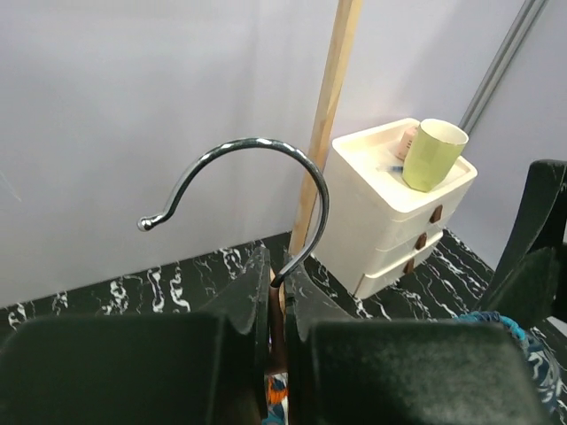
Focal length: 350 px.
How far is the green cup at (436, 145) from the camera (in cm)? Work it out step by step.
Real size ≈ 12.9 cm
Endpoints: (415, 188), (448, 122)
Size in pixels = √((448 - 415)² + (188 - 122)²) = 74 px
Distance = focal length × real size / size in pixels = 350 × 12.9 / 74 = 61.0 cm
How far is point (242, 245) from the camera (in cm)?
80.5
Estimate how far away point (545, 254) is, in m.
0.212
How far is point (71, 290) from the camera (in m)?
0.659
